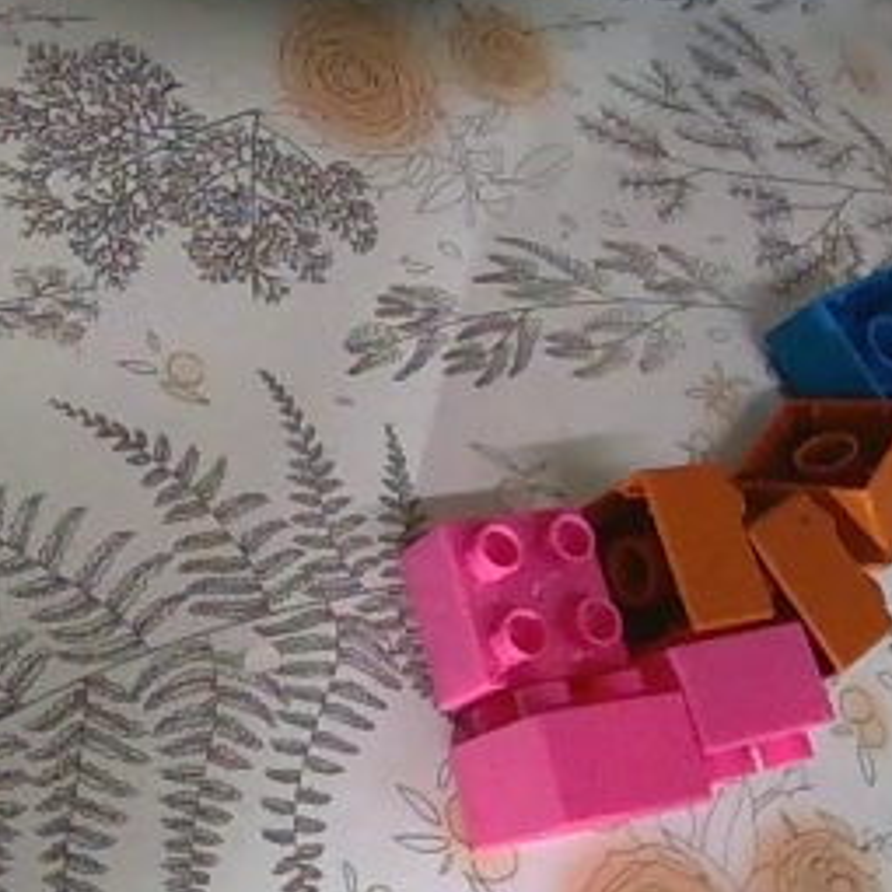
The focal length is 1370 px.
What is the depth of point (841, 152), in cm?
36.4
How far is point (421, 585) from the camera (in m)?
0.259
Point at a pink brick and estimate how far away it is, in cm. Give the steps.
Location: (512, 606)
Edge pixels: (420, 626), (601, 582)
Span in pixels = √((601 - 420)² + (626 - 582)²) = 186 px
True span ≈ 3.5 cm
Distance from the camera = focal length · true span / span in pixels = 1370 · 3.5 / 186 = 25.8 cm
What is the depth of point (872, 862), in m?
0.275
